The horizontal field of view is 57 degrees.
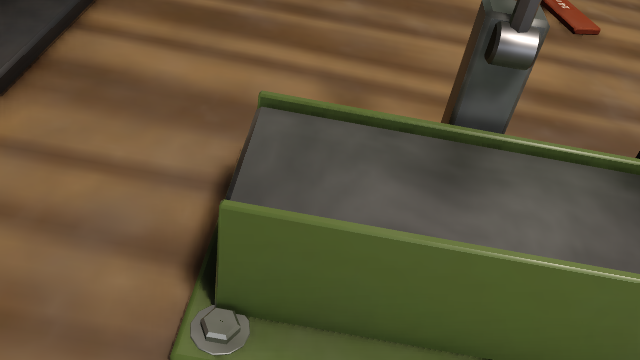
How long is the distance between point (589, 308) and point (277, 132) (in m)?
0.120

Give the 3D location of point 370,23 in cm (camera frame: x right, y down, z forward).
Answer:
(3.7, -11.5, 43.7)

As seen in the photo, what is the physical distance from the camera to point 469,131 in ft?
0.748

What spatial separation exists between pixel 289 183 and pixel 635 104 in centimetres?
30.7

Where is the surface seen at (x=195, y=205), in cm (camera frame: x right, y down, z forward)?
(-5.6, 1.2, 26.7)

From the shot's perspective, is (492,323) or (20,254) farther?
(20,254)

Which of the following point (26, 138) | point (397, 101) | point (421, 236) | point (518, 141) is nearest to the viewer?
point (421, 236)

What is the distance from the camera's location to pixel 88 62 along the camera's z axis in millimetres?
343

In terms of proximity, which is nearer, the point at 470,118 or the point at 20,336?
the point at 20,336

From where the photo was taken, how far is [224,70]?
1.174ft

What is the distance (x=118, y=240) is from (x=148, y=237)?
0.47 inches

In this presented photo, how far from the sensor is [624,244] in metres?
0.197

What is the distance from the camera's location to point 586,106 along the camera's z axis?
0.388 meters

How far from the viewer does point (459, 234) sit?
18.9 centimetres

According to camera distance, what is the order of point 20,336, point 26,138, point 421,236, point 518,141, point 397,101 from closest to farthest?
point 421,236, point 20,336, point 518,141, point 26,138, point 397,101

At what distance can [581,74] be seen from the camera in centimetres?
42.3

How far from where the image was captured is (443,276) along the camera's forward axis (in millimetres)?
187

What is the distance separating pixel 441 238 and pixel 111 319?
123 millimetres

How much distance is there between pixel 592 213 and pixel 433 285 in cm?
6.5

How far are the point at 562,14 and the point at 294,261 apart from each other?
0.398m

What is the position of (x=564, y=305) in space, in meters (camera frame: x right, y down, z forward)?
(0.078, 0.040, 0.189)

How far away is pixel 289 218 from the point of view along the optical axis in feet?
0.585

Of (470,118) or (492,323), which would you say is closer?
(492,323)
